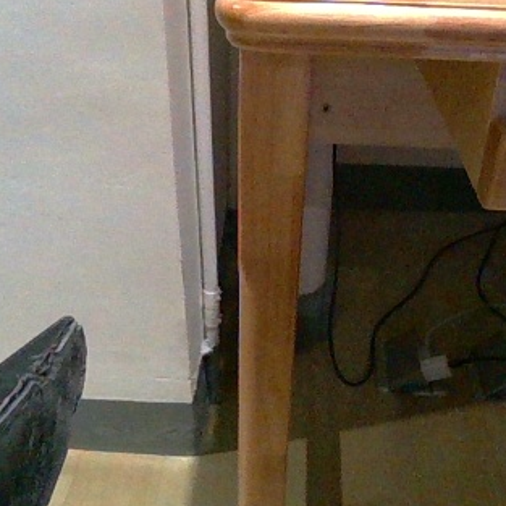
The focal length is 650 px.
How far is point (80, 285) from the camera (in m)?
0.797
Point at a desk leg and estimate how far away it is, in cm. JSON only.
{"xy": [274, 80], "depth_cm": 33.4}
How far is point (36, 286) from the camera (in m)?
0.798
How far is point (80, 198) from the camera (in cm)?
73.3
